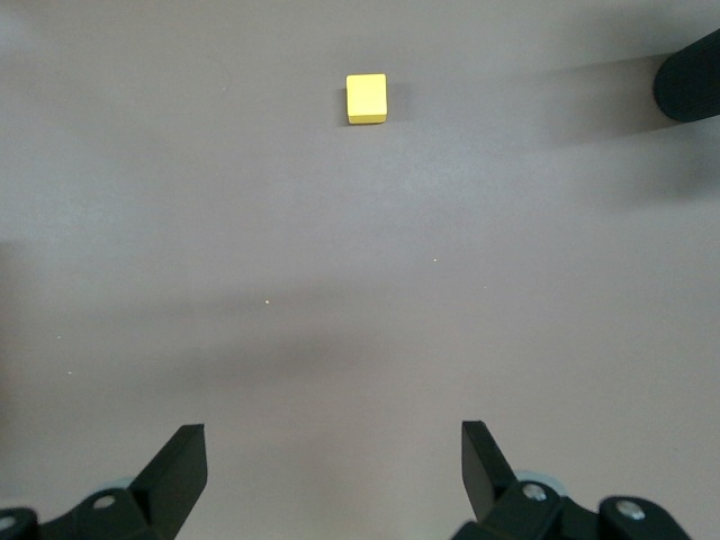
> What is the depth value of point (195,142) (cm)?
59.8 cm.
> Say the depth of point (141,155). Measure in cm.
60.1 cm.
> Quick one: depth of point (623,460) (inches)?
25.5 in.
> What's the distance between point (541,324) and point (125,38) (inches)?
27.5 in.
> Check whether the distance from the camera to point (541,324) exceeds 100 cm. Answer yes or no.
No.
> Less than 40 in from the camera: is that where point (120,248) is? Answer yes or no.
Yes.
